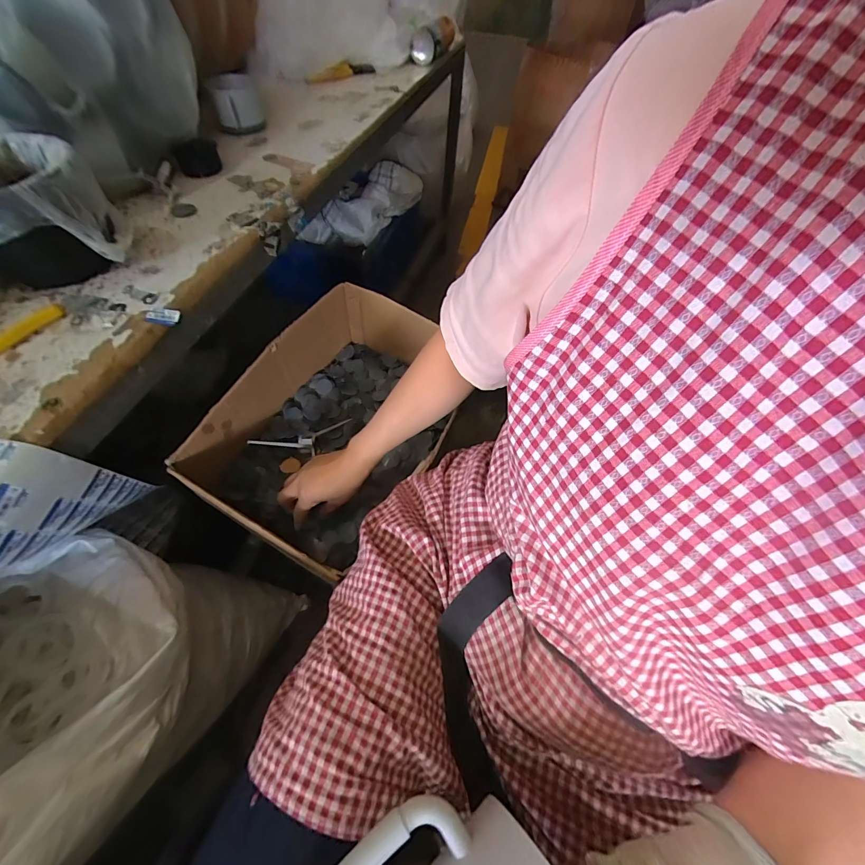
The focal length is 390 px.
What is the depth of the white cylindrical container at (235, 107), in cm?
69.5
